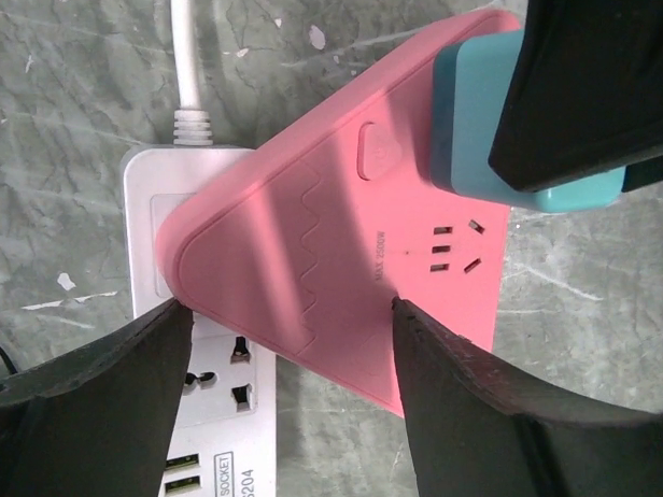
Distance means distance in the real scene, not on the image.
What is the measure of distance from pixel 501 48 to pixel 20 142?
17.5 centimetres

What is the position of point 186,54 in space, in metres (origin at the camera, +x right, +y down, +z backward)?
(-0.052, -0.070, -0.166)

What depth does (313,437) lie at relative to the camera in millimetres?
213

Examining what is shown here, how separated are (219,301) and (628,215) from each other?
17.2cm

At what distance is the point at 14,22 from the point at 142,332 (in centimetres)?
14.2

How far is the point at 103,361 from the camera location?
88 millimetres

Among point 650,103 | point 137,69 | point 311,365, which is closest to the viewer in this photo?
point 650,103

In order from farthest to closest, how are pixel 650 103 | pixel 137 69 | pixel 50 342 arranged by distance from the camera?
pixel 50 342 > pixel 137 69 > pixel 650 103

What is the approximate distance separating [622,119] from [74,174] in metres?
0.183

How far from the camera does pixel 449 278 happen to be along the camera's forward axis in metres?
0.160

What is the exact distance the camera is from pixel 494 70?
111 mm

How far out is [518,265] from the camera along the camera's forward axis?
7.84 inches

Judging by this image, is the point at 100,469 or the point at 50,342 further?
the point at 50,342

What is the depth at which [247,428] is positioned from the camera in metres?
0.172

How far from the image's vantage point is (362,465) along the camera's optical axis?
0.218 metres

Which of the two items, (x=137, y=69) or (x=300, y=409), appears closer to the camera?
(x=137, y=69)

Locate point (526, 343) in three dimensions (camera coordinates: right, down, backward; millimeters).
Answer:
(86, 42, -208)

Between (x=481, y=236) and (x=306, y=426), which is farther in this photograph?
(x=306, y=426)

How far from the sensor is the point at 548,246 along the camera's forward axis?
19.8 cm

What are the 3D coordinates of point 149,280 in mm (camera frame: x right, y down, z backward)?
(-59, 10, -148)

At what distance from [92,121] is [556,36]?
162 mm

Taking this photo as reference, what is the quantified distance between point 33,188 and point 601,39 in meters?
0.194

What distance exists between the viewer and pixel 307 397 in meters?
0.208
